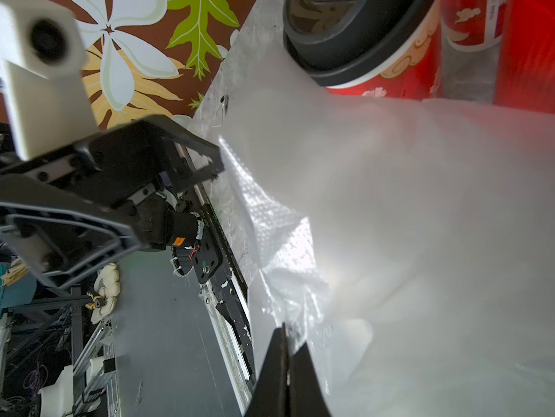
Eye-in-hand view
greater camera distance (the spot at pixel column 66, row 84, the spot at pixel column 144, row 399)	spot at pixel column 144, row 399
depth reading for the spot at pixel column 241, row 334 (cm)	37.0
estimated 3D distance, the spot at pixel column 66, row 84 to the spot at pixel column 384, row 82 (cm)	20.0
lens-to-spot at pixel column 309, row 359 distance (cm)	7.7
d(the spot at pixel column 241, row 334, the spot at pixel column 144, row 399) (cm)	35.0
